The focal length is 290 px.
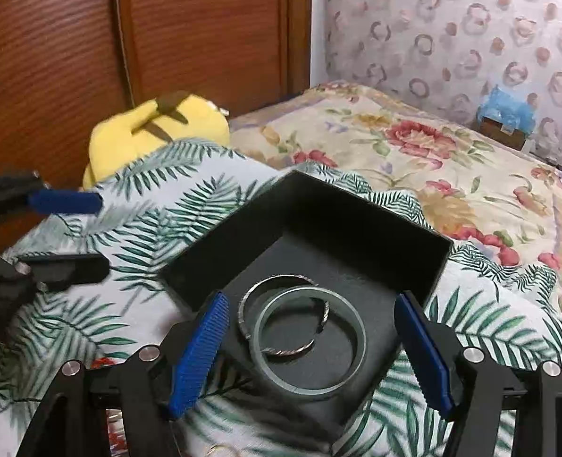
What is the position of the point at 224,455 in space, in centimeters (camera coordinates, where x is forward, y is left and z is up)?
(12.8, 3.6, -13.0)

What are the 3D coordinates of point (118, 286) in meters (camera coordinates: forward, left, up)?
(0.220, 0.141, -0.050)

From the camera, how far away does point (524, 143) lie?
3.931ft

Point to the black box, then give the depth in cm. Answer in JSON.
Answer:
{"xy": [313, 230], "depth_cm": 23.1}

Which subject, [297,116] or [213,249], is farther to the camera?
[297,116]

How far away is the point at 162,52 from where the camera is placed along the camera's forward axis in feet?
2.428

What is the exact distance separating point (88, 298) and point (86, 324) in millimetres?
27

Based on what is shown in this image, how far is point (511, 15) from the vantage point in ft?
3.059

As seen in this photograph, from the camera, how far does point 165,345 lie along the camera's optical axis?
87mm

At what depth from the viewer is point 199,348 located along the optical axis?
91 millimetres

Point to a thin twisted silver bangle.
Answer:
(285, 315)

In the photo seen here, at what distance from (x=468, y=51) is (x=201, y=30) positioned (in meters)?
1.563

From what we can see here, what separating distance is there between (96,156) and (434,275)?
621 millimetres

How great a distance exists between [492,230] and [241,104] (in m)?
1.017

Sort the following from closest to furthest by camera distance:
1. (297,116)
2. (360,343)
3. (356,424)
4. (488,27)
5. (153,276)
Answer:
(356,424) → (360,343) → (153,276) → (297,116) → (488,27)

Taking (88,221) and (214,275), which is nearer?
(214,275)

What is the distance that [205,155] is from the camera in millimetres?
360

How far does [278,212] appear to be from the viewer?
0.223 m

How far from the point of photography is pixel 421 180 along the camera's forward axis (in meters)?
0.763

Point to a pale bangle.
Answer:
(309, 341)
